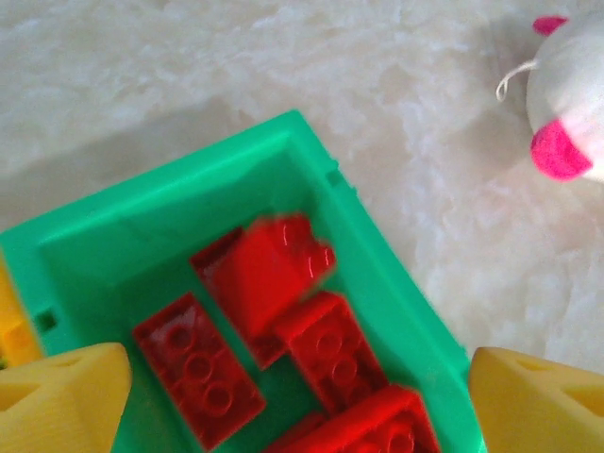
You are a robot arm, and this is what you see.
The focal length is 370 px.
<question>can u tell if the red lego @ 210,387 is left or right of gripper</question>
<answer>left</answer>
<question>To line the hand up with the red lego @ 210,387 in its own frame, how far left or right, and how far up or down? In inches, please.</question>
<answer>1.5 to the left, 2.5 down</answer>
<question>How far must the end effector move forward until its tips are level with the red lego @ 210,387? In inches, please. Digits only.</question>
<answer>1.9</answer>
